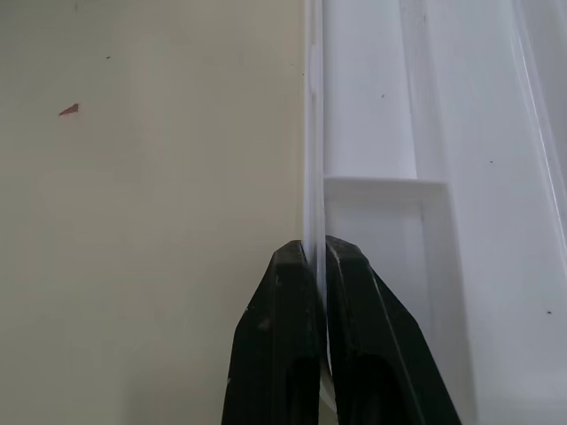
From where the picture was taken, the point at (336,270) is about 0.08m away.
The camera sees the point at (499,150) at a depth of 0.12m.
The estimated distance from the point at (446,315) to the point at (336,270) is 0.05m.
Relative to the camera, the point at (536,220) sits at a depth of 0.11m.
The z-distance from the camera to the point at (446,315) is 0.10m.
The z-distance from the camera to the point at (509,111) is 0.12m.
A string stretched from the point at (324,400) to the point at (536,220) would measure 0.09m.
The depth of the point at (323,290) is 0.08m.
